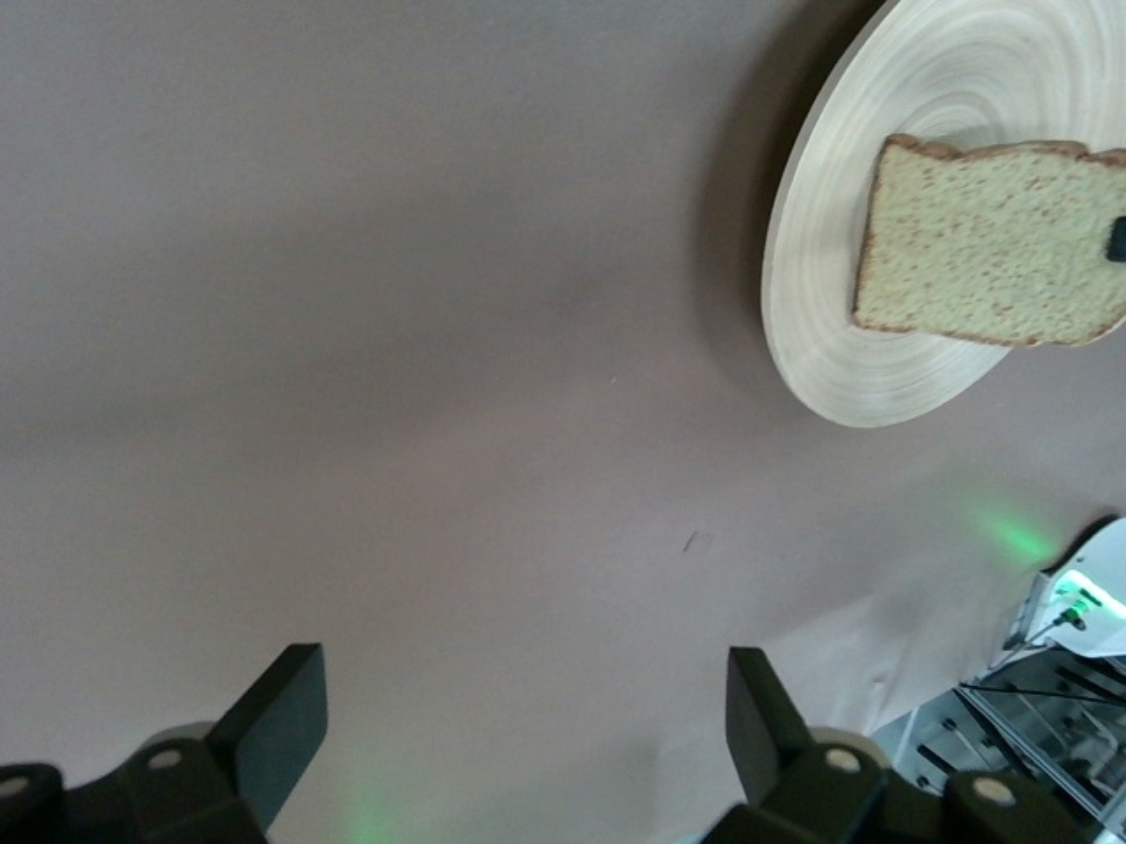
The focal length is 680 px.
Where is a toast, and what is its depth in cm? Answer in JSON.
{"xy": [986, 240], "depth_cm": 41.6}
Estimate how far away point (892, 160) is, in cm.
40.0
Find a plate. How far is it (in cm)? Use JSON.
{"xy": [845, 334], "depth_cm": 45.2}
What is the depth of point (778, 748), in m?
0.114
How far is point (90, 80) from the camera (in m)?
0.245
